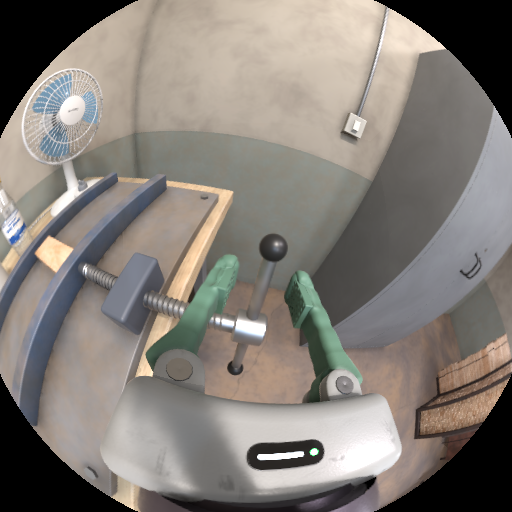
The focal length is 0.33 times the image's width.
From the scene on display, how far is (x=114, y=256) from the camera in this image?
194mm

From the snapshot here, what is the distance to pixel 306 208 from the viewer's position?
0.799m

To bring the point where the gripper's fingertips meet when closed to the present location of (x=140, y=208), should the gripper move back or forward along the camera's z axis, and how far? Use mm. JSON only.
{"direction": "forward", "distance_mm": 125}

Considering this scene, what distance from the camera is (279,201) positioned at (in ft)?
2.608

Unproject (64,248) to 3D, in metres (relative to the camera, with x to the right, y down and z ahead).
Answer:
(-0.320, -0.013, 0.152)

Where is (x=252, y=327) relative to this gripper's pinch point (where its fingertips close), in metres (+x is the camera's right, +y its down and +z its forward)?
(-0.009, 0.044, 0.007)

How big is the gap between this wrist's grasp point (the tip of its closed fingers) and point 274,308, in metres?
1.145

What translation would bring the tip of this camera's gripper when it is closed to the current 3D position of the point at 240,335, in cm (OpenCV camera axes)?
(-1.9, 5.2, 0.5)

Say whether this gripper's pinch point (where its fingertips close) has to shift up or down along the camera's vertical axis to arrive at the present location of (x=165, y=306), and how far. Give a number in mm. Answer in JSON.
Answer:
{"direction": "down", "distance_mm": 30}

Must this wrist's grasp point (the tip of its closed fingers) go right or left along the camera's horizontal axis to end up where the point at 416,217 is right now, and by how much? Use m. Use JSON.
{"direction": "right", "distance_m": 0.507}

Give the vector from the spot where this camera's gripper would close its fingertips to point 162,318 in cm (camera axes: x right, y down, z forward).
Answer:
(-12.1, 5.8, 4.4)

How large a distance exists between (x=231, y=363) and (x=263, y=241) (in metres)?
0.166

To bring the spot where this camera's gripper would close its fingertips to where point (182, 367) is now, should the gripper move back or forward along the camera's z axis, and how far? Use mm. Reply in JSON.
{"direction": "back", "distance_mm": 89}

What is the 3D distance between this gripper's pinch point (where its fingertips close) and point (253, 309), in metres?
0.028

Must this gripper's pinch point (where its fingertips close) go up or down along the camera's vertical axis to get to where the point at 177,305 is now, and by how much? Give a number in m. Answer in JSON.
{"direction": "down", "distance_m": 0.028}

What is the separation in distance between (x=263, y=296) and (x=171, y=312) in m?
0.090

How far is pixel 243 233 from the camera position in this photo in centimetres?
97.1

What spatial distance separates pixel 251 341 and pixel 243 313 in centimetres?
2.7

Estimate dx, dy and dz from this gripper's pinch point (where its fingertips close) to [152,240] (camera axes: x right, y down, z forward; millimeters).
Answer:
(-167, -43, 97)

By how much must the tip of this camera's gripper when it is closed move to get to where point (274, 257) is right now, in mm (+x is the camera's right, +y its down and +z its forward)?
(7, -18, -18)
